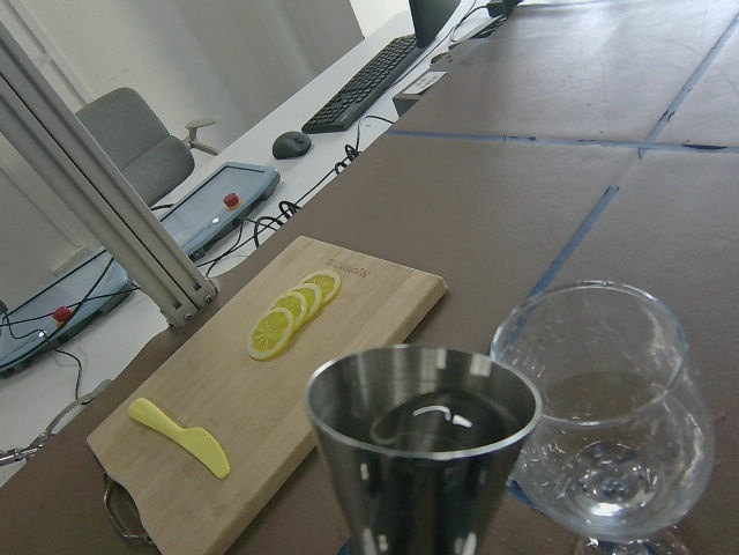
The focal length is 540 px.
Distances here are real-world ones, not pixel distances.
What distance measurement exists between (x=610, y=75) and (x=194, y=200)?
83.5 centimetres

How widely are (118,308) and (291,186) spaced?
40.1 cm

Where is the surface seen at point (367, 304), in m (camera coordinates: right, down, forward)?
(-0.002, 0.024, 0.531)

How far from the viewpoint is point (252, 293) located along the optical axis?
63.0 centimetres

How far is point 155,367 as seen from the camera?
0.617 meters

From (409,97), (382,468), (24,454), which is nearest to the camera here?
(382,468)

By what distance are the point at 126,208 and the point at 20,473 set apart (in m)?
0.313

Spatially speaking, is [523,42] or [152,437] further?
[523,42]

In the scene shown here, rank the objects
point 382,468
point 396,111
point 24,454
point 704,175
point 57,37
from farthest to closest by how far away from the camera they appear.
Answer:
point 57,37
point 396,111
point 24,454
point 704,175
point 382,468

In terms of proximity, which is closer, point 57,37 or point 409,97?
point 409,97

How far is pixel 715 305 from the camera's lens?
1.298ft

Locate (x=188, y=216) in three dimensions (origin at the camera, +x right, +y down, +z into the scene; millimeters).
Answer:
(-373, -131, 1105)

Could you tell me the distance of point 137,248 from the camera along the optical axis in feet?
1.973

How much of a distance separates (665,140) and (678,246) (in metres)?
0.168

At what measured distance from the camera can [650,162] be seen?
541mm

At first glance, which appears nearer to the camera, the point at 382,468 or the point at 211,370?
the point at 382,468

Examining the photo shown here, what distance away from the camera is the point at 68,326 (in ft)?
3.184

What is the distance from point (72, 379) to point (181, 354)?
16.17 inches

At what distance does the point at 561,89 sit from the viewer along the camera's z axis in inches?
28.42

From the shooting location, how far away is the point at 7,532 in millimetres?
527

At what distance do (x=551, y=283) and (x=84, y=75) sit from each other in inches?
94.43

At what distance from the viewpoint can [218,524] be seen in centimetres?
41.3

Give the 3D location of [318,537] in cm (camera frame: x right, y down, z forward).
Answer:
(-3.8, 18.7, 39.1)
